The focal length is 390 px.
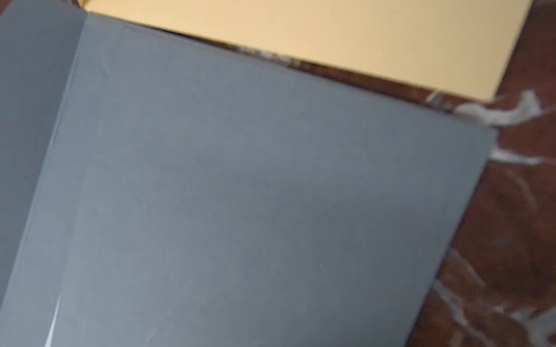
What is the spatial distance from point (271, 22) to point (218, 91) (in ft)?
0.064

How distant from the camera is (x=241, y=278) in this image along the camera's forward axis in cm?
9.4

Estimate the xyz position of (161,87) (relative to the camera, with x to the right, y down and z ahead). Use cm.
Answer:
(-3.2, -2.2, 10.5)

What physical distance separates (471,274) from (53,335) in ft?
0.365

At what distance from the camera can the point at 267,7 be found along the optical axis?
0.098 metres

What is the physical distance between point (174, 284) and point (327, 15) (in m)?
0.071

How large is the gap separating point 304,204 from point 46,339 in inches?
3.44

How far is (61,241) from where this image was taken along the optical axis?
108 millimetres

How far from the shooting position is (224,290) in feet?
0.310

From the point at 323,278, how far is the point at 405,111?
0.123 ft

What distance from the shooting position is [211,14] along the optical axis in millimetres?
102

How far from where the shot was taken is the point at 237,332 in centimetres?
9.3

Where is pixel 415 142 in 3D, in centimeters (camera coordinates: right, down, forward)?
(2.8, -0.5, 8.8)

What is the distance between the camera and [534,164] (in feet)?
0.275

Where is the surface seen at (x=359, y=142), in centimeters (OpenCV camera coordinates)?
(1.7, -0.6, 9.1)

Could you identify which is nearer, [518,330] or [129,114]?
[518,330]

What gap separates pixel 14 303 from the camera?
109 millimetres

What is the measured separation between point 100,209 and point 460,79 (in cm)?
9.3

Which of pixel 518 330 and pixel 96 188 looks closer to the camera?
pixel 518 330

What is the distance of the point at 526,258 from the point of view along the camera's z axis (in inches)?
3.24
